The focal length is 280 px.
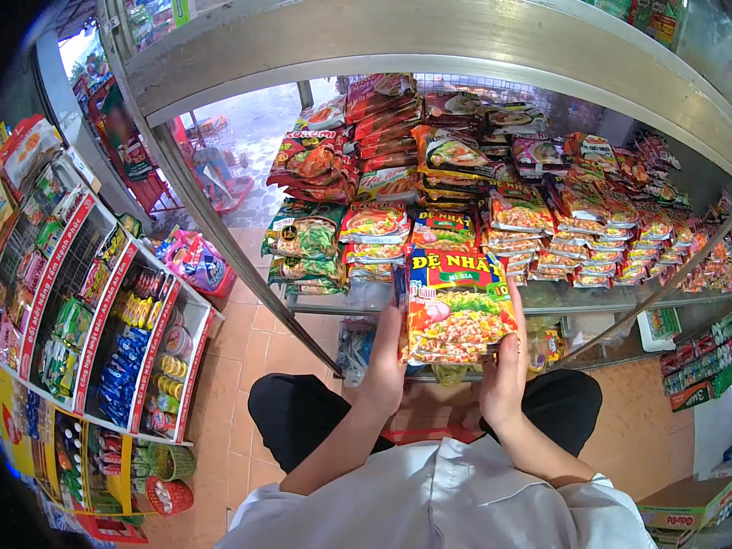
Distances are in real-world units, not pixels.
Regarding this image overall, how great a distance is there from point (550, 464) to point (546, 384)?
38.0cm

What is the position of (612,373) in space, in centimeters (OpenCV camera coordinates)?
(119.0, 50.4, 92.1)

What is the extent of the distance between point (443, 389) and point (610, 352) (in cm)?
86.9

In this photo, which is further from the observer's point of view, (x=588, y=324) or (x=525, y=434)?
(x=588, y=324)

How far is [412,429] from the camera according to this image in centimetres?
103.2

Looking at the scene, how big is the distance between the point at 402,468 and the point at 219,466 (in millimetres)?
1201

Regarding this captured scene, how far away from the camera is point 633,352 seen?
3.017 ft

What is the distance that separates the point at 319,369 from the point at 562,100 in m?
1.672

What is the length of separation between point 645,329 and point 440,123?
60.61 inches

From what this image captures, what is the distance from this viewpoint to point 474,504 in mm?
236

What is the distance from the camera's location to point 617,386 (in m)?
0.895

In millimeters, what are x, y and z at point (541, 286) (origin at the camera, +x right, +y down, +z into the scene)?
(666, 46, 926)

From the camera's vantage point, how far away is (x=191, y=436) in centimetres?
110.8

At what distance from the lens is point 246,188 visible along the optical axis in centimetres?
200.8

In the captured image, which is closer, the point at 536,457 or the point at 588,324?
the point at 536,457

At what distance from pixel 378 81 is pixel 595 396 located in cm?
90.9

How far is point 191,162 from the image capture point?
1532 millimetres

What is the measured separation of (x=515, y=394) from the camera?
25.4 cm

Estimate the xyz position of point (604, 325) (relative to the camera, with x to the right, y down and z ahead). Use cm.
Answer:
(100.2, 22.4, 86.8)

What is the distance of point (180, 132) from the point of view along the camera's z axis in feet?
5.064
